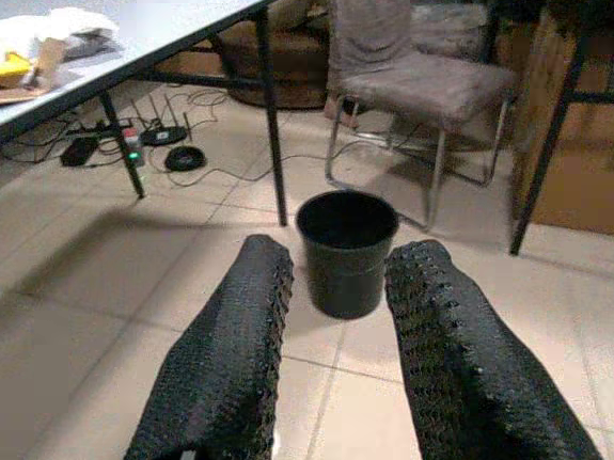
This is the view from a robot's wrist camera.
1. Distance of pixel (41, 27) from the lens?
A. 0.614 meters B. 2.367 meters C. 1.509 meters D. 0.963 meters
A
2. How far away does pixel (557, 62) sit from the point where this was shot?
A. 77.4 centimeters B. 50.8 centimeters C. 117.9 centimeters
C
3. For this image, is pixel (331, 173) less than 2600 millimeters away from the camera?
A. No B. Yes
B
